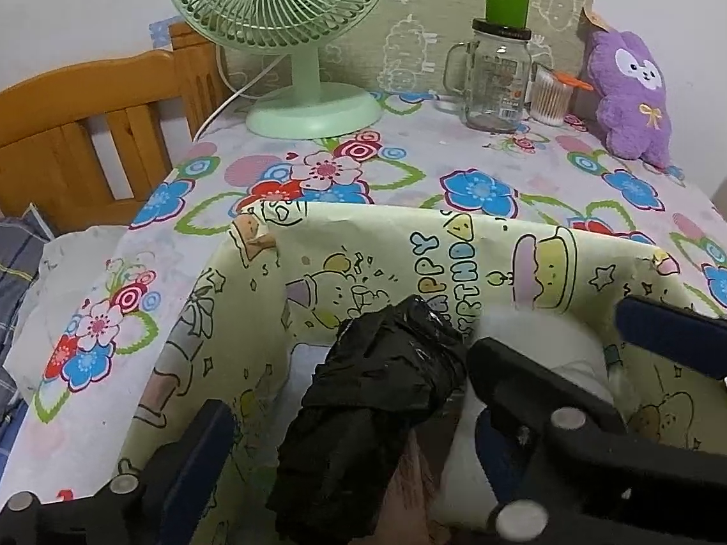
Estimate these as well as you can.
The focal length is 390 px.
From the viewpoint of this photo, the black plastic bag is 13.6 centimetres away.
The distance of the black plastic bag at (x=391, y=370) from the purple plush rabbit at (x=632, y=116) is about 53.1 centimetres.
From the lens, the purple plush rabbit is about 39.2 centimetres away.
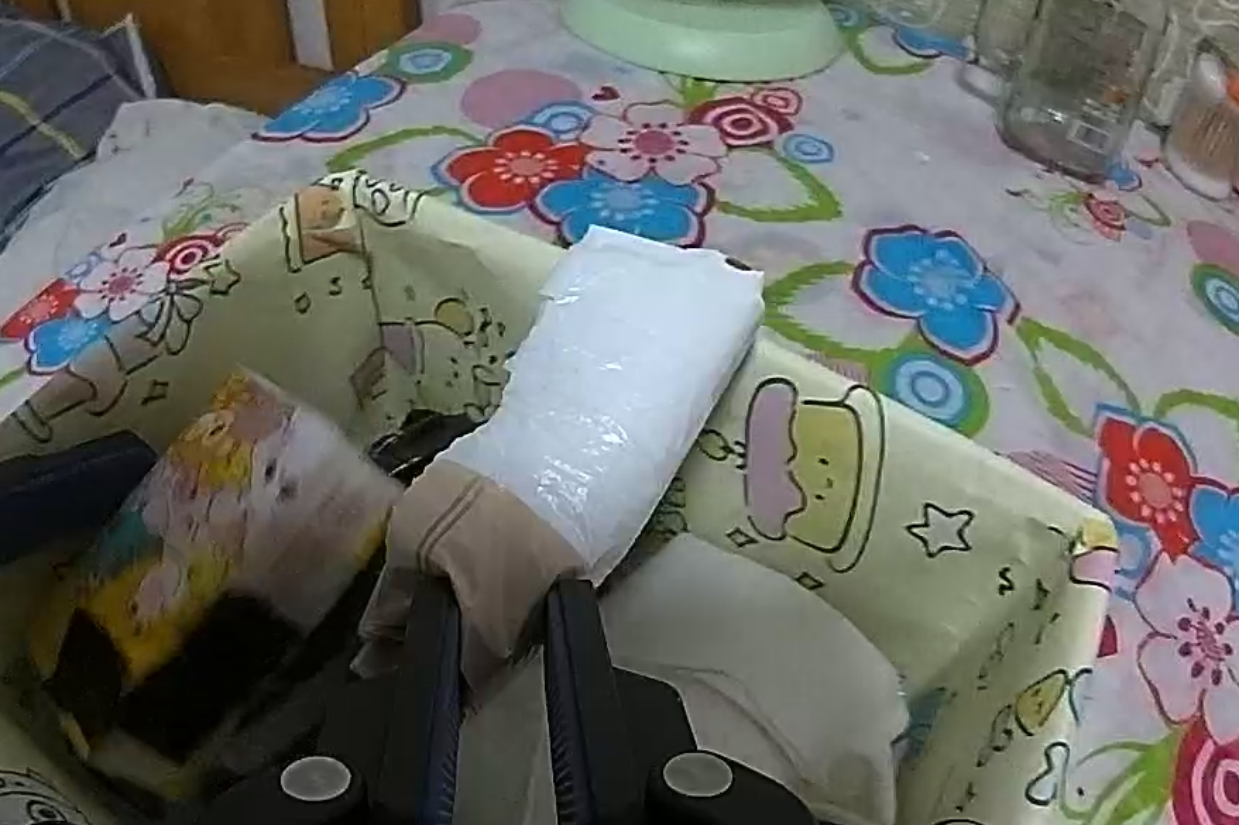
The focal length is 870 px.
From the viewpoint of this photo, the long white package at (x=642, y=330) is 14.4 centimetres away.
